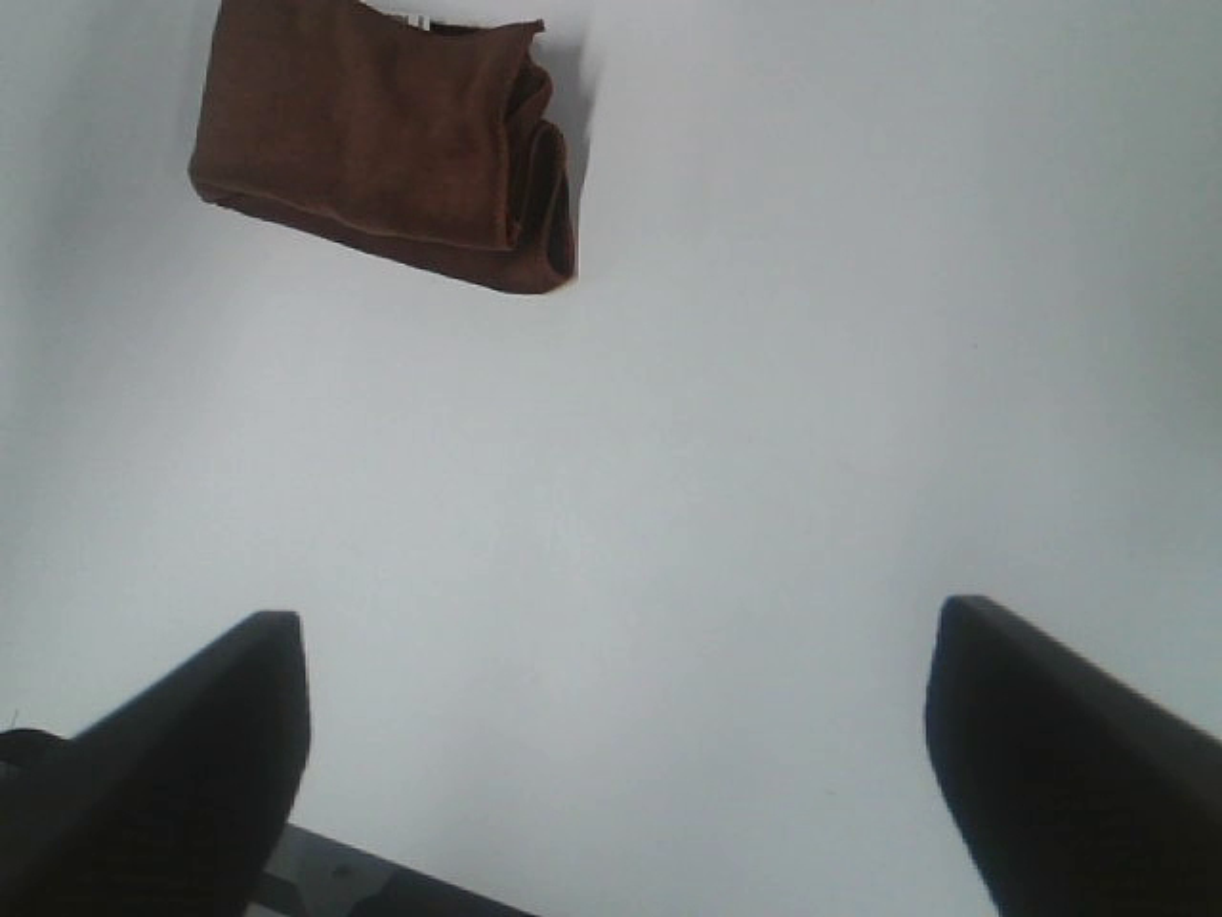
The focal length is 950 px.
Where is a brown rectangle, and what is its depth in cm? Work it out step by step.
Location: (384, 144)
Opposite edges: (200, 120), (566, 162)
Size in pixels = √((566 - 200)² + (162 - 120)²) = 368 px
Actual size ≈ 16.4 cm
Depth = focal length × actual size / size in pixels = 950 × 16.4 / 368 = 42.3 cm
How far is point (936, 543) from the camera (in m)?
0.384
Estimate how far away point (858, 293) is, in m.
0.395
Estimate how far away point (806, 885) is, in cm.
39.1
